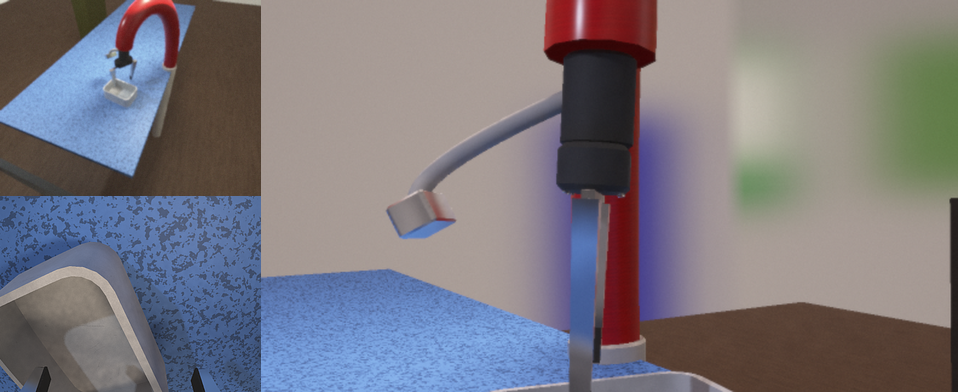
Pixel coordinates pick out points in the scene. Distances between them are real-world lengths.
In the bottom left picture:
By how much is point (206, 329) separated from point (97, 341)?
102mm

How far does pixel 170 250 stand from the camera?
16.5cm

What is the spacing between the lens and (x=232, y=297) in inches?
7.16

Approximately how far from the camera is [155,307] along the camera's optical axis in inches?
7.37

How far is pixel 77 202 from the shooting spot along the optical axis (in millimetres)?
150

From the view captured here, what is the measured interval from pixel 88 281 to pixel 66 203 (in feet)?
0.212

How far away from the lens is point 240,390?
23.8cm

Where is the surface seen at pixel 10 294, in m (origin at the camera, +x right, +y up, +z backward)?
(-0.071, 0.000, -0.118)

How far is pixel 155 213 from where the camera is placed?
6.02 inches

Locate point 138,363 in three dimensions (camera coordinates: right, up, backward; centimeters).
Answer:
(0.8, -6.9, -21.1)

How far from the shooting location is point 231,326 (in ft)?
0.640

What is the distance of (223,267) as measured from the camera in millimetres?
170

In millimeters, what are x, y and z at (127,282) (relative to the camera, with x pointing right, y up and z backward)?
(-2, 8, -162)

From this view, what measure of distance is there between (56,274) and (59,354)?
124 millimetres

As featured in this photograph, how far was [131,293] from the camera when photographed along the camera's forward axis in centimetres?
16.5
